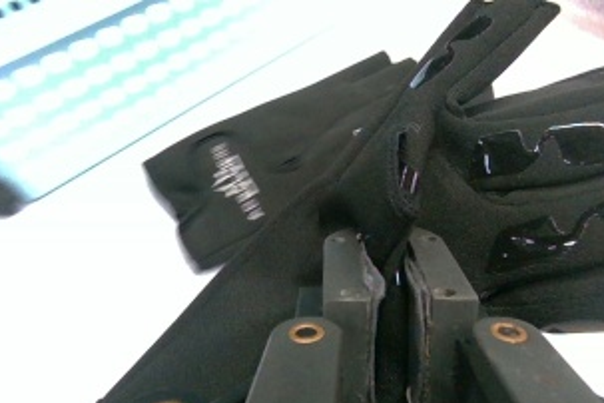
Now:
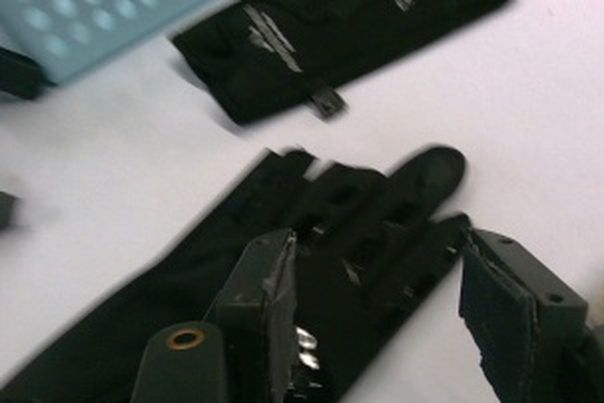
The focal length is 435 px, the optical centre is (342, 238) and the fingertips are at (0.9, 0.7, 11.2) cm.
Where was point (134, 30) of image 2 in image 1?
[109, 147]
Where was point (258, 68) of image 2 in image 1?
[219, 215]
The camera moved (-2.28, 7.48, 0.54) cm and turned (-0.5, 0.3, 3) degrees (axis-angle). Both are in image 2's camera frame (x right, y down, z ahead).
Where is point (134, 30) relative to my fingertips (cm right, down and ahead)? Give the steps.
Same point in image 1: (109, 147)
Lens distortion: small
Corrected for the turn = (109, 147) rotated by (0.5, -0.3, -3) degrees = (101, 155)
Shift in y = 155 - 30 = 125 px
Pixels from centre = 155 - 238 = -83 px
Depth = (focal length · move down - pixels from centre · move ahead) / shift = (435 · 7.48 - (-83) · 0.54) / 125 = (3253.8 - (-44.82)) / 125 = 3298.62 / 125 = 26.4 cm
Right of the camera ≈ -12.7 cm
Down from the camera ≈ -12.7 cm
From the fingertips = (right, down, depth) - fingertips = (-12.7, -12.7, 26.4) - (0.9, 0.7, 11.2) = (-13.6, -13.4, 15.2) cm
Between the fingers? no
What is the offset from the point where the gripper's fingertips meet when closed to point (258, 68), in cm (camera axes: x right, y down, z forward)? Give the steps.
Same point in image 1: (219, 215)
Lens distortion: small
Corrected for the turn = (219, 215) rotated by (0.5, -0.3, -3) degrees = (215, 218)
Shift in y = 218 - 68 = 150 px
Pixels from centre = 218 - 238 = -20 px
Depth = (focal length · move down - pixels from centre · move ahead) / shift = (435 · 7.48 - (-20) · 0.54) / 150 = (3253.8 - (-10.8)) / 150 = 3264.6 / 150 = 21.8 cm
Right of the camera = (x - centre x) · depth / focal length = (258 - 342) · 21.8 / 435 = -4.2 cm
Down from the camera = (y - centre y) · depth / focal length = (68 - 238) · 21.8 / 435 = -8.5 cm
From the fingertips = (right, down, depth) - fingertips = (-4.2, -8.5, 21.8) - (0.9, 0.7, 11.2) = (-5.1, -9.2, 10.6) cm
Between the fingers? no
